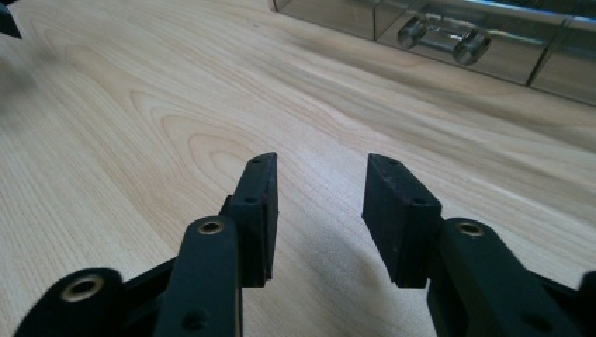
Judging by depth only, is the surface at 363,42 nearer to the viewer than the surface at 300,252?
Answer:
no
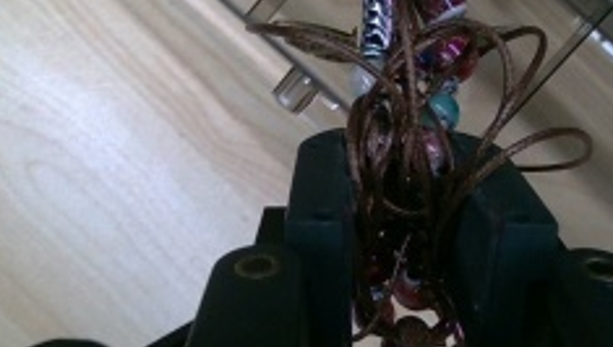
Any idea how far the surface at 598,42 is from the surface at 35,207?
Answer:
My estimate is 209 mm.
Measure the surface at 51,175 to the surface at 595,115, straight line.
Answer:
Close to 195 mm.
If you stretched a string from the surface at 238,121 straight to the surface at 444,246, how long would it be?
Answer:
About 132 mm apart.
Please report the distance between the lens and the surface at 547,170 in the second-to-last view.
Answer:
It's 130 mm away.
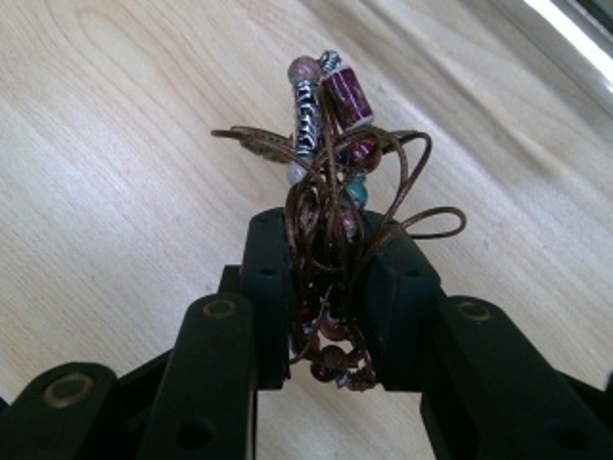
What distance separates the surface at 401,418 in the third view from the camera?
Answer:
The depth is 166 mm.
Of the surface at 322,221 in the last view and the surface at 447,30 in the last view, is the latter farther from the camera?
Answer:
yes
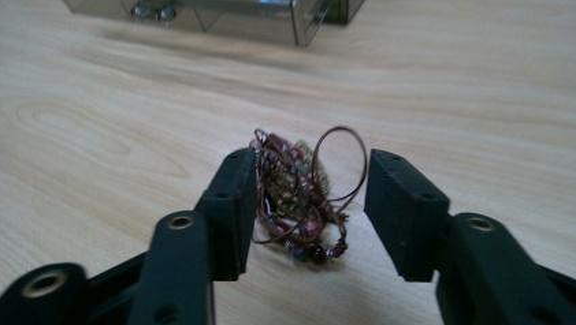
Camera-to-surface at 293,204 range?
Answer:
That's 136 mm.
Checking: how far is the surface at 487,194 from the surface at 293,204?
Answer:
roughly 96 mm
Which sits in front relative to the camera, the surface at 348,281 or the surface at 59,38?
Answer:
The surface at 348,281 is nearer the lens.
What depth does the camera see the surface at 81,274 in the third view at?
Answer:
Approximately 164 mm.
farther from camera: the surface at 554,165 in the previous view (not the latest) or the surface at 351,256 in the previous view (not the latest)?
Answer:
That would be the surface at 554,165 in the previous view (not the latest).
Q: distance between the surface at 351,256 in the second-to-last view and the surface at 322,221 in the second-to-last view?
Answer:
Close to 9 mm.
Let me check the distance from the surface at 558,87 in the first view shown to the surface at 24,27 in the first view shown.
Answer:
About 445 mm apart.
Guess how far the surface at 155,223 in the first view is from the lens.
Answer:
About 142 mm.
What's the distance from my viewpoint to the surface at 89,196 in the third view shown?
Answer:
Close to 163 mm.
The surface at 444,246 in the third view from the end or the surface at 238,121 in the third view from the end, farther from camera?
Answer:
The surface at 238,121 in the third view from the end is farther.
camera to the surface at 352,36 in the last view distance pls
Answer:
Around 239 mm.
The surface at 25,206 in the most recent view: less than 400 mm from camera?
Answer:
yes
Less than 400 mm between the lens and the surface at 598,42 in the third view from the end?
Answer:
yes
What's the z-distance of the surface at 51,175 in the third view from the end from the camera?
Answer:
Roughly 211 mm.
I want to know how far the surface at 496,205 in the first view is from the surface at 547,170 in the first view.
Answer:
Somewhere around 30 mm.
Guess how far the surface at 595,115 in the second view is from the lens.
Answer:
190 mm, roughly.
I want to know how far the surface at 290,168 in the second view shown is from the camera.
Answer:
Around 201 mm.
